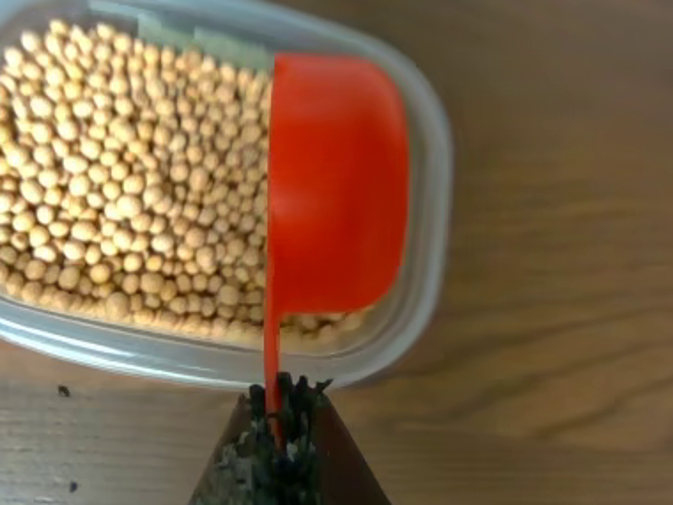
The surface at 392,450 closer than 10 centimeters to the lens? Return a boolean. false
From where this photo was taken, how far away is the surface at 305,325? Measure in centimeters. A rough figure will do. 20 centimeters
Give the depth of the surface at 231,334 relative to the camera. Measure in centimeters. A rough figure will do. 19 centimeters
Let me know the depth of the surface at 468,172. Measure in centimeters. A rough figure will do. 29 centimeters
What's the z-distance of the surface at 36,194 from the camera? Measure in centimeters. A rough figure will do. 17 centimeters
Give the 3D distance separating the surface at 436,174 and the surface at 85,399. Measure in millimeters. 157 millimeters
